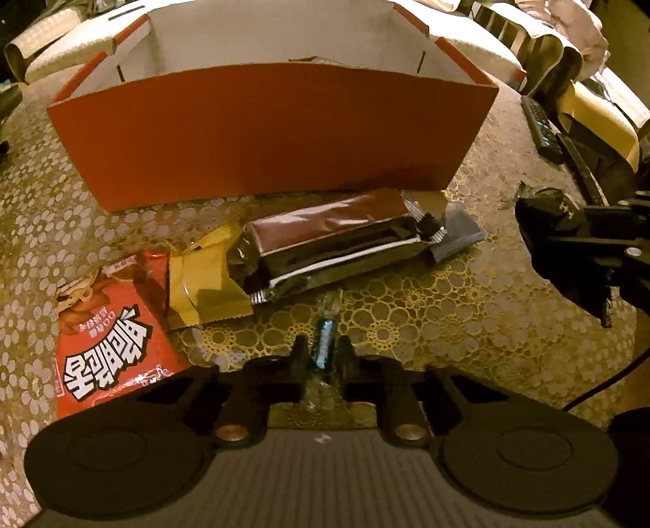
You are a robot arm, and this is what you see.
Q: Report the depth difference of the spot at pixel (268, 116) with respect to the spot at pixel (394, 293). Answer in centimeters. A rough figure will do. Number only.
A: -5
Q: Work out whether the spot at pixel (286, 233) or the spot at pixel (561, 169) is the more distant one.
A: spot at pixel (561, 169)
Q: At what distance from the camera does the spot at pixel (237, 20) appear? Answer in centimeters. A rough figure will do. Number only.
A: 24
